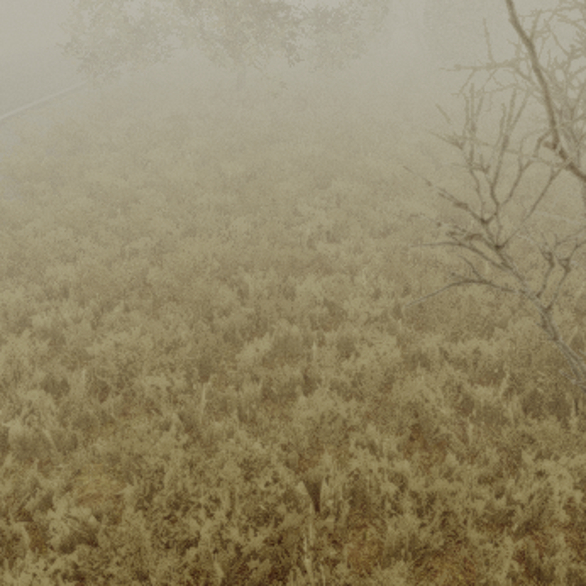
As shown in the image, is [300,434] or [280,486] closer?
[280,486]

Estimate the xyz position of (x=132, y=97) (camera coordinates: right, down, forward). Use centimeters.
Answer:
(-543, -667, 1762)

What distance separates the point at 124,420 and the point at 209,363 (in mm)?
1055

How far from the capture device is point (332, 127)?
1374cm

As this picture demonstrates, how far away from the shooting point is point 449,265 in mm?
7845

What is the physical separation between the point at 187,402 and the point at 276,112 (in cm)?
1189

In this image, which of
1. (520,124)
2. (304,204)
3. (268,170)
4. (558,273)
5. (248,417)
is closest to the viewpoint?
(248,417)

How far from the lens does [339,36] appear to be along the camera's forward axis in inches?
649

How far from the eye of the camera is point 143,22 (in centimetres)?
1590

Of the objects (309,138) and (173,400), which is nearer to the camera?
(173,400)

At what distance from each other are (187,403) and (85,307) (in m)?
2.18

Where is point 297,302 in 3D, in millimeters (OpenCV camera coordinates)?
(59, 68, 6778)

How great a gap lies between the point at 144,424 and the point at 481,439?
10.4 ft

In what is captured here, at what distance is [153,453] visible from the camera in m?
4.71

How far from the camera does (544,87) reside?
3.30m

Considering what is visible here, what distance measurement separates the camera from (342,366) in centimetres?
559

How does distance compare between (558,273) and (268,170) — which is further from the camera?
(268,170)

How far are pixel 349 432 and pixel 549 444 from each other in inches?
66.7

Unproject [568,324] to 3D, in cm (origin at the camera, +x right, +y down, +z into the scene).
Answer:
(353, 35, 704)

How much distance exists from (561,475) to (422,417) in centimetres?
121

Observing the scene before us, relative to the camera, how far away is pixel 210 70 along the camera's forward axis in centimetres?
2092

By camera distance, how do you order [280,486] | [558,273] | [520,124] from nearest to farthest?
[280,486] → [558,273] → [520,124]

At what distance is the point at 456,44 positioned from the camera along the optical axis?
21.1m
